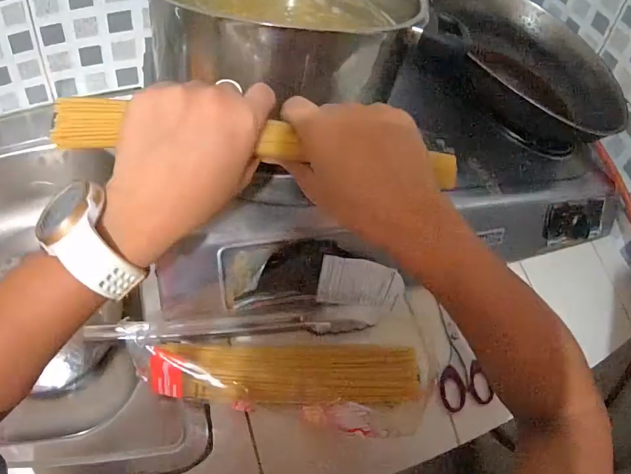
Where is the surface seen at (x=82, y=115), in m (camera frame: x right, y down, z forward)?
(-0.134, -0.073, 0.205)

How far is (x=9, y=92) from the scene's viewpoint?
466mm

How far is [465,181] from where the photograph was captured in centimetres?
45.3

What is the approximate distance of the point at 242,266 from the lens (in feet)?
1.197

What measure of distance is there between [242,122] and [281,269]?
194 millimetres

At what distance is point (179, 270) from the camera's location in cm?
35.7

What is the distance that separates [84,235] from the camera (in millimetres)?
167

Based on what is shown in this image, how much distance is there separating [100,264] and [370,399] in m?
0.291

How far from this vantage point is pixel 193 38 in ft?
1.061

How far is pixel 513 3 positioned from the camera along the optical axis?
594mm

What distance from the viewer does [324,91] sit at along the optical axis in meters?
0.375

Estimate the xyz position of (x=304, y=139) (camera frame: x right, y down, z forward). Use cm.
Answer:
(-0.6, -5.5, 23.0)

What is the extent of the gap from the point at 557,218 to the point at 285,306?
1.323ft

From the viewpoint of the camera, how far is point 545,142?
53.7cm

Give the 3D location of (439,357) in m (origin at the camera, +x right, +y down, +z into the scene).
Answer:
(0.137, 0.127, 0.417)

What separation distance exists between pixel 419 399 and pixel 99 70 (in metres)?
0.609
